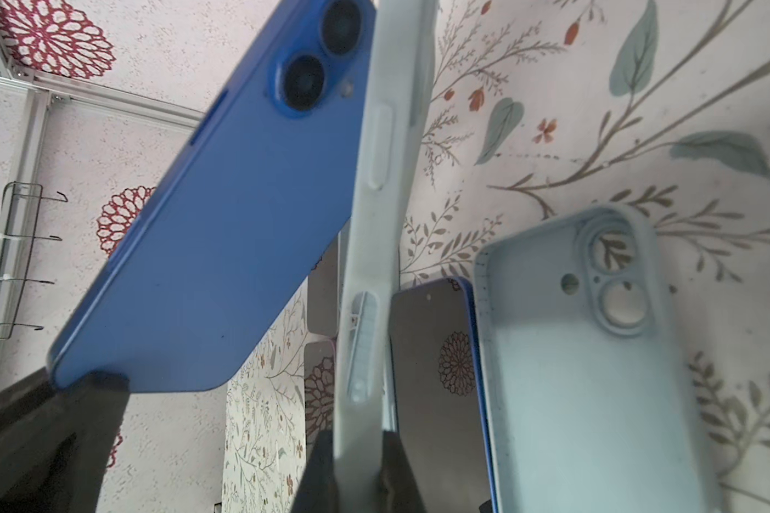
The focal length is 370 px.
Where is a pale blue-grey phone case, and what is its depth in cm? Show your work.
Location: (602, 474)
Opposite edges: (484, 417), (691, 390)
Size in the image = sqrt((691 - 484)^2 + (417 - 390)^2) = 209 px
True size ≈ 7.5 cm
Distance from the camera = focal length * true size / size in the image = 370 * 7.5 / 209 = 13.3 cm
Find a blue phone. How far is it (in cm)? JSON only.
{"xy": [247, 209], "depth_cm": 11.8}
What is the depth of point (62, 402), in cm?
11.0
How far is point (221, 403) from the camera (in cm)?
74.3
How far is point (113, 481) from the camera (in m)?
0.63
